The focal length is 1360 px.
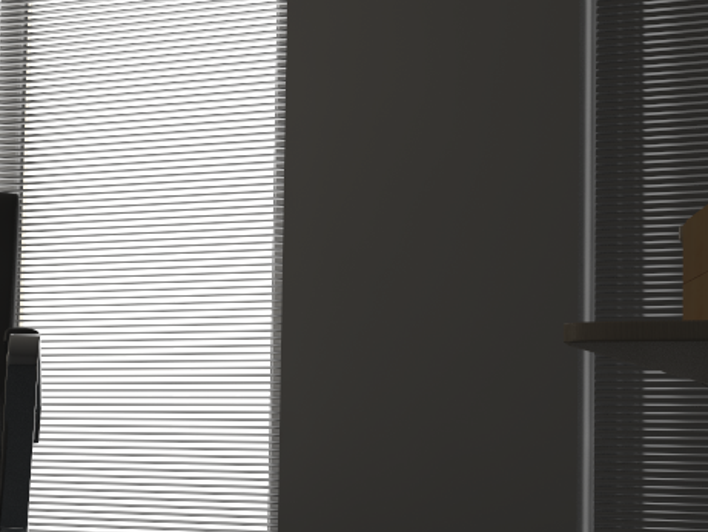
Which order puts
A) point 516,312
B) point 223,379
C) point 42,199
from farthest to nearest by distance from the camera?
point 42,199 > point 223,379 > point 516,312

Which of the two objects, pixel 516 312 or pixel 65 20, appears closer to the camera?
pixel 516 312

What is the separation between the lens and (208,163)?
3966mm

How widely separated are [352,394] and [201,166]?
0.81m

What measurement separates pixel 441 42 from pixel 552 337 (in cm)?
82

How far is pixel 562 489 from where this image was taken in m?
3.26

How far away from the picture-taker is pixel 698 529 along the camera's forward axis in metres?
3.19

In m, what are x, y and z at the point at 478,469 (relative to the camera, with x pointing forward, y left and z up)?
(3.35, -0.31, -0.51)

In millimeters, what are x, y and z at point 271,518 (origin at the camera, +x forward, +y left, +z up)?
(3619, 221, -673)

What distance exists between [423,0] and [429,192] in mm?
500

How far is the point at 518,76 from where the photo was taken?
3.44m

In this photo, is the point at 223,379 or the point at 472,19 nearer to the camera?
the point at 472,19

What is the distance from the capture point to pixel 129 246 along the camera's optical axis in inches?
153

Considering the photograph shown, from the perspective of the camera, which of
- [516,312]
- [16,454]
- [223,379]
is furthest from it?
[223,379]

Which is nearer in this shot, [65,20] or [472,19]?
[472,19]

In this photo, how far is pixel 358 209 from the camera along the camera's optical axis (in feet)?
11.7

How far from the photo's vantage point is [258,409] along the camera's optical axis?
3.81m

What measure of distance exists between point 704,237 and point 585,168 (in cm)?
228

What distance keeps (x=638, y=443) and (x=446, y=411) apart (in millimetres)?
486

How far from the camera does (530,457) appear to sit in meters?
3.30

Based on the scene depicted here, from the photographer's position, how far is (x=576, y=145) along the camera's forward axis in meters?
3.35

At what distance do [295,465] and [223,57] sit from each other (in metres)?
1.16

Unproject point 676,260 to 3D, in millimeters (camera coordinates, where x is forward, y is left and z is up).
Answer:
(3292, -788, 14)
